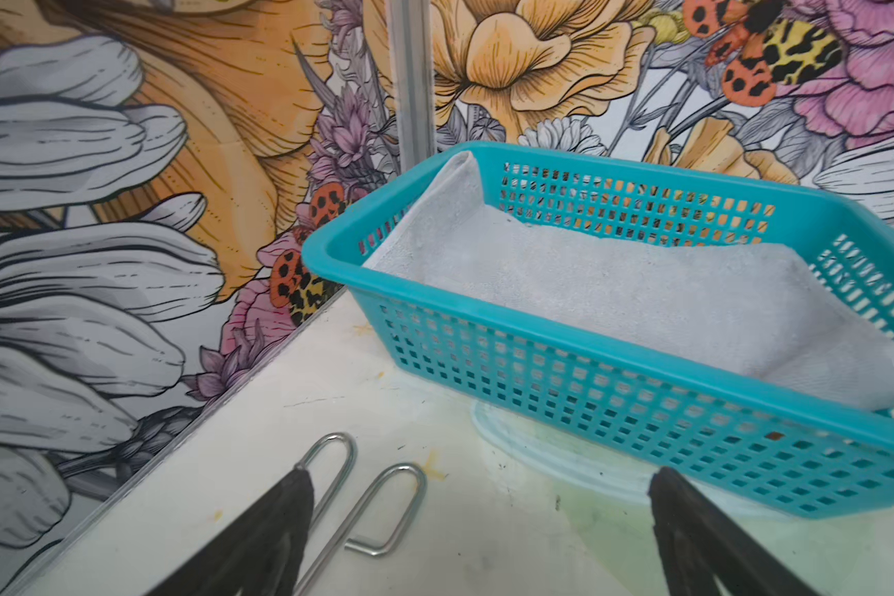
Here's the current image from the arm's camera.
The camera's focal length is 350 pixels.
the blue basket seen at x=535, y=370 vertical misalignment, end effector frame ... 3.0 cm down
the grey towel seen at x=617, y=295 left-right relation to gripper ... right
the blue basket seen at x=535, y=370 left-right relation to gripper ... right
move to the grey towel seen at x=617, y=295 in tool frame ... 10.8 cm right, 3.5 cm down and 17.8 cm forward
